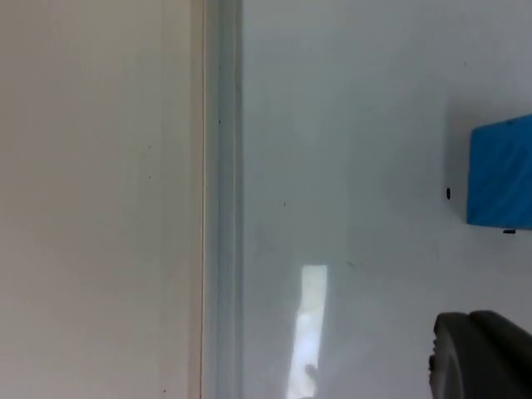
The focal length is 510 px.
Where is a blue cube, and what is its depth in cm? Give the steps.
Location: (502, 173)
Edges: (498, 121), (498, 228)
Span in pixels = 228 − 121 = 107 px
True span ≈ 5.1 cm
Distance = focal length × true span / span in pixels = 510 × 5.1 / 107 = 24.3 cm
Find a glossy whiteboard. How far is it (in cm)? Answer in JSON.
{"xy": [348, 165], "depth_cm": 25.1}
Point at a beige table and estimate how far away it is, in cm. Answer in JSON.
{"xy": [91, 200], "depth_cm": 21.6}
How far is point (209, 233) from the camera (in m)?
0.230
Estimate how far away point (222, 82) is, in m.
0.237
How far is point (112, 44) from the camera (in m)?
0.224
